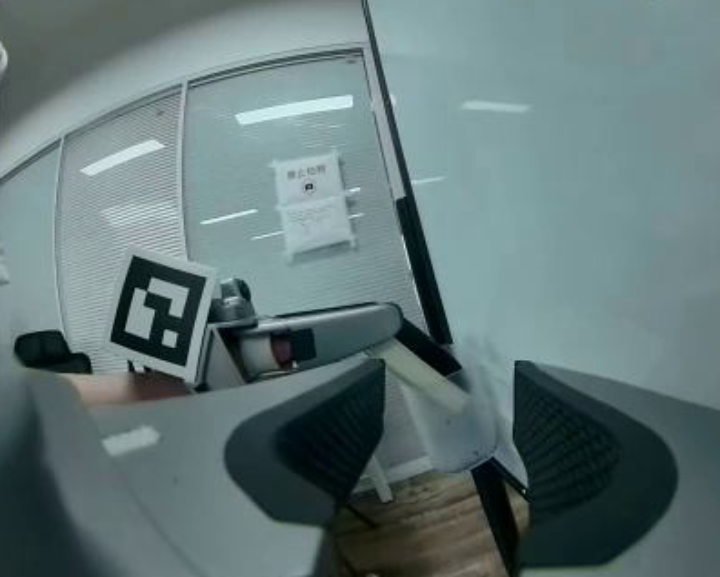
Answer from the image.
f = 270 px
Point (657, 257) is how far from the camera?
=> 5.7 cm
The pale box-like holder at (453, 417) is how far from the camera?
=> 21.1 cm
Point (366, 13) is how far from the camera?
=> 27.8 cm
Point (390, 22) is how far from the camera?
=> 21.5 cm
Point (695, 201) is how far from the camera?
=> 3.8 cm
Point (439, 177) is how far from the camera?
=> 21.0 cm
